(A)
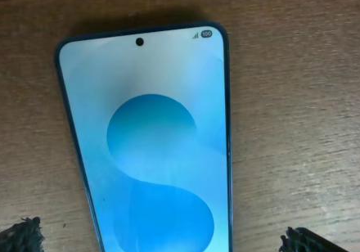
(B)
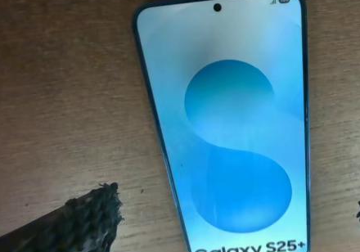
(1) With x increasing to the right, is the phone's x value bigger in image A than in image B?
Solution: no
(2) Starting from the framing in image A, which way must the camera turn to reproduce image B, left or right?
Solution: left
